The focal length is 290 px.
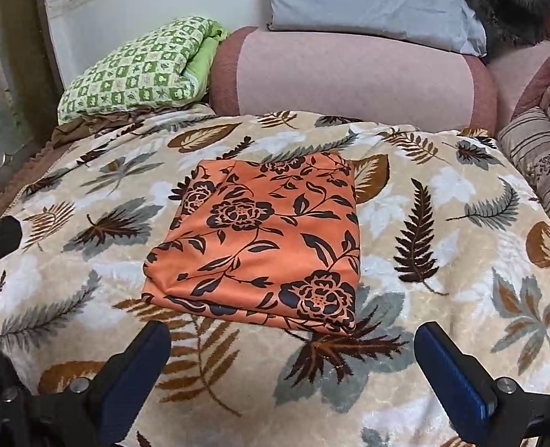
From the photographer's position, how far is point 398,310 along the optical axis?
0.320 m

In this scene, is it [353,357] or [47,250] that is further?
[47,250]

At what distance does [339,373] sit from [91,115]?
0.893 metres

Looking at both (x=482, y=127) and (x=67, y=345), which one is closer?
(x=67, y=345)

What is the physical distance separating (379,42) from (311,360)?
2.598 ft

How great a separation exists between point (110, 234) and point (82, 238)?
0.065 m

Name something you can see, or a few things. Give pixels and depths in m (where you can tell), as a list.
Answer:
- orange floral garment (261, 242)
- leaf-patterned blanket (388, 392): 0.252 m

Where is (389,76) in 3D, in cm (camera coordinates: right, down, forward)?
(29.4, -38.8, 65.9)

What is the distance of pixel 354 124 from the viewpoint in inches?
26.31

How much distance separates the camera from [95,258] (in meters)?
0.438

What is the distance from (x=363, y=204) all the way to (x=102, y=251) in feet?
1.488

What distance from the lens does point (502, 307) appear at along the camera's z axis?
0.286m

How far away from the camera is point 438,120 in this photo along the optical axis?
67.4cm

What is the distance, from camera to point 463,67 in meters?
0.639

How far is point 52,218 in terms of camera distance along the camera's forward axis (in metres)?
0.508

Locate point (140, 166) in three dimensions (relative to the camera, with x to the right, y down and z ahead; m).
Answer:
(-0.305, -0.130, 0.607)

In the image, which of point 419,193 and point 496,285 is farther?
point 419,193

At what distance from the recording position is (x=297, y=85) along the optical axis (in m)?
0.709
